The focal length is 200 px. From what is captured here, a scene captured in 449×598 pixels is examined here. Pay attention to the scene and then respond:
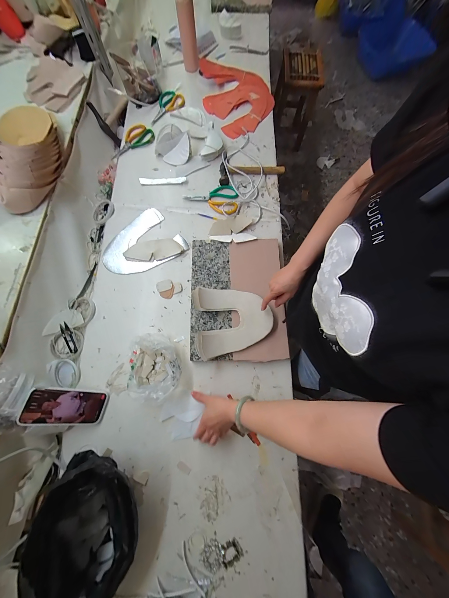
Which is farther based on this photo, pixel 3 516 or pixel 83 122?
pixel 83 122

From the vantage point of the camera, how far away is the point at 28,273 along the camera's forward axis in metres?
0.561

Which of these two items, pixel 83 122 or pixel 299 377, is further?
pixel 83 122

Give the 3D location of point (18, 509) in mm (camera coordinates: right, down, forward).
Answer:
(-490, 502, 484)

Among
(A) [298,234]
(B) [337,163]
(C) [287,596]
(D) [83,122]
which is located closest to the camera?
(C) [287,596]

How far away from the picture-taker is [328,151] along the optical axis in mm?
1821

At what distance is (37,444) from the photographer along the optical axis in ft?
1.626

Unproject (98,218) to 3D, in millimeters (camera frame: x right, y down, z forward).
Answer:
(-469, -298, 754)

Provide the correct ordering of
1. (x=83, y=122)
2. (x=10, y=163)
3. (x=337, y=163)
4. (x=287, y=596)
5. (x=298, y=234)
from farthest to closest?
(x=337, y=163)
(x=298, y=234)
(x=83, y=122)
(x=10, y=163)
(x=287, y=596)

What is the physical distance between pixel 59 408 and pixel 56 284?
0.352 metres

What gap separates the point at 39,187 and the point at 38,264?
216mm

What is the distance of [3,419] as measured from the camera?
16.81 inches

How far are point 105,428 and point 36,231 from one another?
594mm

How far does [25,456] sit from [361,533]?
161.0 cm

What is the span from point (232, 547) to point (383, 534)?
45.40 inches

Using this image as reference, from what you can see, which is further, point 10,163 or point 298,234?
point 298,234

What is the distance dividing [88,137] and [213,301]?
767 mm

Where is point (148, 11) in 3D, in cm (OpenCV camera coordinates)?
(-39.0, -147.8, 104.2)

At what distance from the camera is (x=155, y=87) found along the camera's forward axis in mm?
850

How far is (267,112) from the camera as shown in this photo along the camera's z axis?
854 mm

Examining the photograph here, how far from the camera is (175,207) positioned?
725 millimetres

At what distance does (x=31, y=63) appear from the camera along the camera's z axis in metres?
0.788

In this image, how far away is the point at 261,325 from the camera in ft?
1.828
